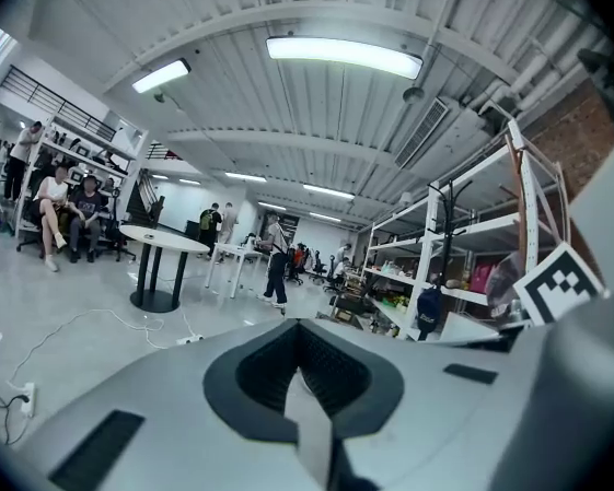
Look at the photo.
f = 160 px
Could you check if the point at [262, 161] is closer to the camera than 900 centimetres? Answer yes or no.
Yes
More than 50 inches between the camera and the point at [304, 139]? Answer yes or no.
Yes
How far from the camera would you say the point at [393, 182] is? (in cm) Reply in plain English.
The distance between the lens and the point at [393, 182] is 322.5 centimetres.
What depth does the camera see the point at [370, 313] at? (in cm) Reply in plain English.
The point at [370, 313] has a depth from the camera of 289.0 centimetres.
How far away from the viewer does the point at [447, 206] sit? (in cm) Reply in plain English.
Measured from the camera, the point at [447, 206] is 91.2 centimetres away.
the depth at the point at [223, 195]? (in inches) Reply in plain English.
Seen from the camera, the point at [223, 195] lies at a depth of 196.7 inches.
